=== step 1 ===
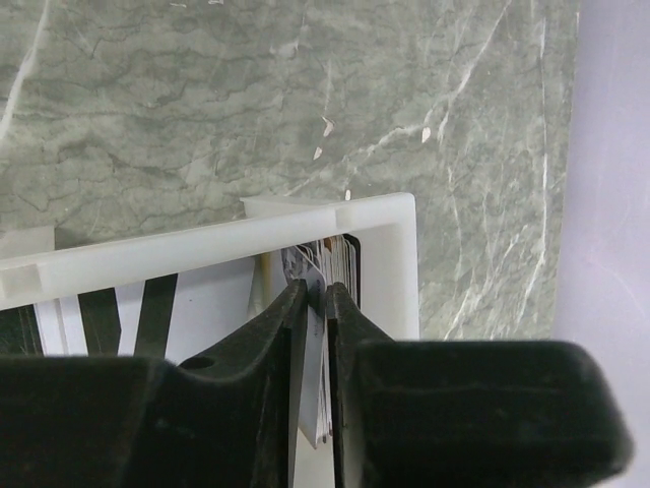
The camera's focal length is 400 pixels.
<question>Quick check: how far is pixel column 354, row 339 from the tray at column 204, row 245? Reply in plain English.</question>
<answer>I get 2.2 inches.</answer>
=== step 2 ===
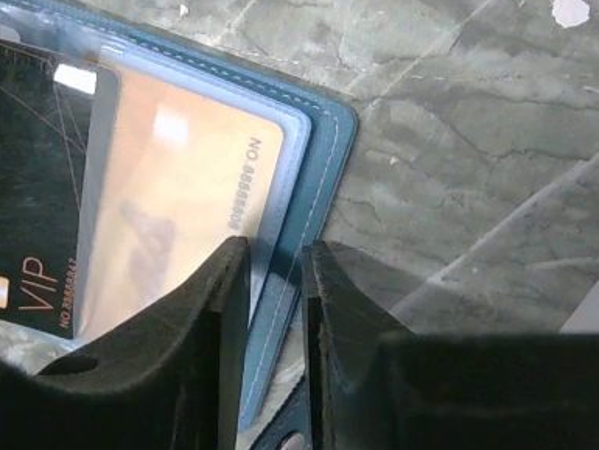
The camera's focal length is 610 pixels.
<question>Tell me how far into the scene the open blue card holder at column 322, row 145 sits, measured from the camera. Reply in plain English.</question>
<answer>It's 5.5 inches away.</answer>
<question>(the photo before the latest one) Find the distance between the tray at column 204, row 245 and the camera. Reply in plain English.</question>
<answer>I'd estimate 4.6 inches.</answer>
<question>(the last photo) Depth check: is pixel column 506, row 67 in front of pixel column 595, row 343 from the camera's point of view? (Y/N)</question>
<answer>N</answer>
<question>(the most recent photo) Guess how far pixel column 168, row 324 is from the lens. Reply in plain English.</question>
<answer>3.7 inches or so.</answer>
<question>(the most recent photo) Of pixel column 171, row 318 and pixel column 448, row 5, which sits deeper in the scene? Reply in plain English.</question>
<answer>Probably pixel column 448, row 5.</answer>
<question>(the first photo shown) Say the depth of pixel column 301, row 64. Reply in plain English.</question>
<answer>The camera is 8.1 inches from pixel column 301, row 64.</answer>
